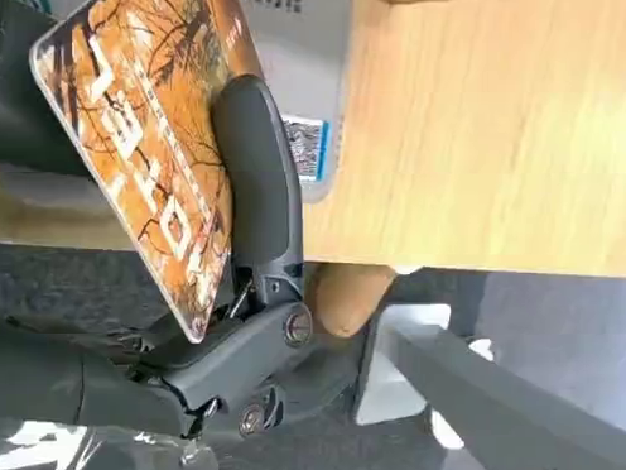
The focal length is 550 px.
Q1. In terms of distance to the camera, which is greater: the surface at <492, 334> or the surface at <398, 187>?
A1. The surface at <492, 334>.

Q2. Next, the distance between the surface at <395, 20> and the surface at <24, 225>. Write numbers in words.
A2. Seven inches.

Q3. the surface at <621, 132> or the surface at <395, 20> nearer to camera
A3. The surface at <395, 20>.

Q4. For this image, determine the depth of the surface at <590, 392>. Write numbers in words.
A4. Eighty-two inches.

